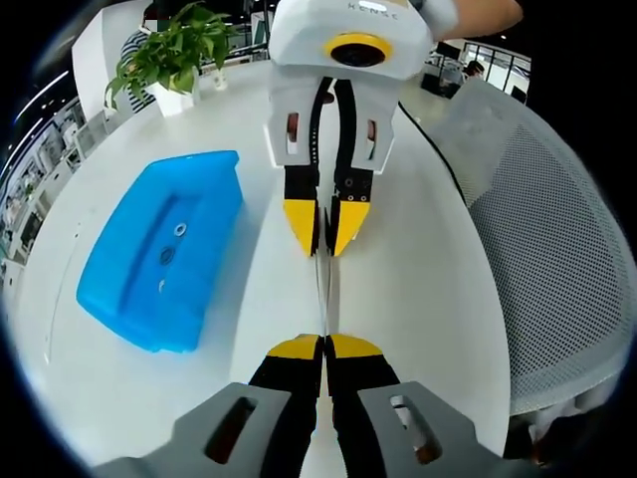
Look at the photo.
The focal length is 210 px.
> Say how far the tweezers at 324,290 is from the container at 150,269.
16.3 cm
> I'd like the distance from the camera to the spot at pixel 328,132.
28.8 cm
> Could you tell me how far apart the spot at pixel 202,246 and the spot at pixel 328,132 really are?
24.7 cm
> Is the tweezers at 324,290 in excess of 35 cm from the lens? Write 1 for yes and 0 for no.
0
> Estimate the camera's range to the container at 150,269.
14.7 cm
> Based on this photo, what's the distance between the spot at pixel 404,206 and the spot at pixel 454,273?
8.3 cm
